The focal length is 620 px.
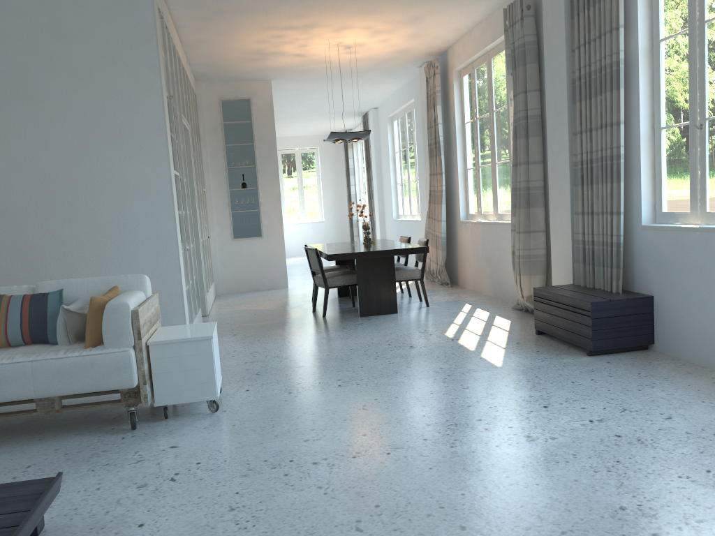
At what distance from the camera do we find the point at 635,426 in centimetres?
312

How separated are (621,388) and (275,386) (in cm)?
223

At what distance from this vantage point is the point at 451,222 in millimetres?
8851

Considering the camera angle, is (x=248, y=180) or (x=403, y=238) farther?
(x=248, y=180)

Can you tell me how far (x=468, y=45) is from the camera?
7638 millimetres

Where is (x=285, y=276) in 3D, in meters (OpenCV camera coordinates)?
(-1.15, 0.00, 9.86)

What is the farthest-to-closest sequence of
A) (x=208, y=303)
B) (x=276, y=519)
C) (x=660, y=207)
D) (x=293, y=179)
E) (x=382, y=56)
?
(x=293, y=179), (x=382, y=56), (x=208, y=303), (x=660, y=207), (x=276, y=519)

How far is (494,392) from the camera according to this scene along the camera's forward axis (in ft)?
12.6

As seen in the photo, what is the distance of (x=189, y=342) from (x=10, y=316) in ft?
3.75

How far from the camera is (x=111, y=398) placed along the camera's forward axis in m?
4.29

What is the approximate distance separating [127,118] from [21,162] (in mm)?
872

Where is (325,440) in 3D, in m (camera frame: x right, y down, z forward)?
(-0.17, 0.86, 3.22)

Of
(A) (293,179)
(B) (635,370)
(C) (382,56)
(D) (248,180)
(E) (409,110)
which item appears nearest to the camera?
(B) (635,370)

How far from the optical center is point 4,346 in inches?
151

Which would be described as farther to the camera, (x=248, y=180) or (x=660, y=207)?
(x=248, y=180)

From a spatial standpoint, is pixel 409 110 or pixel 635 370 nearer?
pixel 635 370

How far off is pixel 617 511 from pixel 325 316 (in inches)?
190

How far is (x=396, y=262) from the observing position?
8.09 metres

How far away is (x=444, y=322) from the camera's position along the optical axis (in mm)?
6149

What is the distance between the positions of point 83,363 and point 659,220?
399 cm

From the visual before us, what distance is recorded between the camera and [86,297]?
13.2 ft

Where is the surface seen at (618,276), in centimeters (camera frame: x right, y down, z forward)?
(201, 0, 476)

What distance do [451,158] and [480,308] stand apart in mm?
2698
